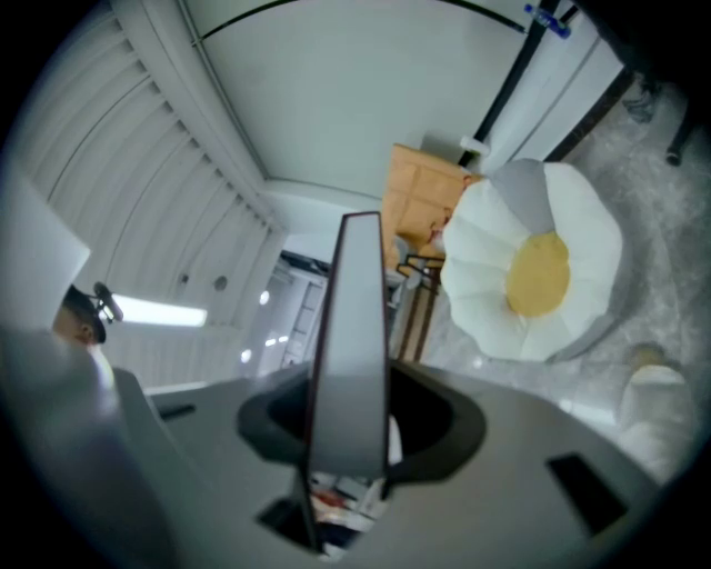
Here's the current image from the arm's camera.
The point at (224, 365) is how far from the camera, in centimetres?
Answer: Around 222.6 centimetres.
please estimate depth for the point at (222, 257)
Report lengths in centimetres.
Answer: Somewhere near 191.2 centimetres.
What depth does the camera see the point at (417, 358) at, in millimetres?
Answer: Somewhere near 1896 millimetres.
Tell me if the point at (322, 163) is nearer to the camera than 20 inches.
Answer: No
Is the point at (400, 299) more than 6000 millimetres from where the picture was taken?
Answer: No
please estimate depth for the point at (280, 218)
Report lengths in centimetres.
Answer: The depth is 249.5 centimetres.
